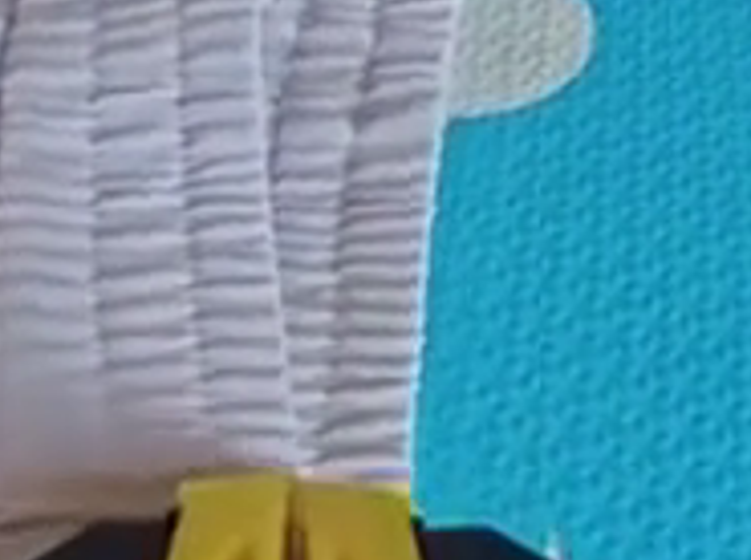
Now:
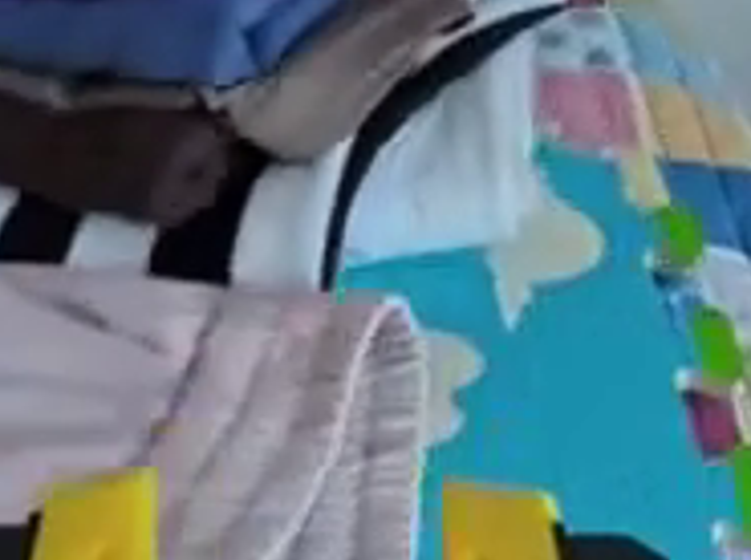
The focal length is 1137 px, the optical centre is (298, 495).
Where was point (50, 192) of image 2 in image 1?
out of view
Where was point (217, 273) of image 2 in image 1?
out of view
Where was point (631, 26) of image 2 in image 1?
out of view
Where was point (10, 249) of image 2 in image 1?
out of view
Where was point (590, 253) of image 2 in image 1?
out of view
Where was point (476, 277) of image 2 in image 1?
out of view
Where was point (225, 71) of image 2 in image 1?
out of view
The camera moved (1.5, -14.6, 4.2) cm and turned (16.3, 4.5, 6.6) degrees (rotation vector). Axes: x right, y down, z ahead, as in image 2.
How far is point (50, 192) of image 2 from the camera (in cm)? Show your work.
Match in image 1: out of view, so can't triangulate
Estimated depth ≈ 38.2 cm
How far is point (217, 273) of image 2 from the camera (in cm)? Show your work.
Match in image 1: out of view, so can't triangulate
Estimated depth ≈ 36.6 cm
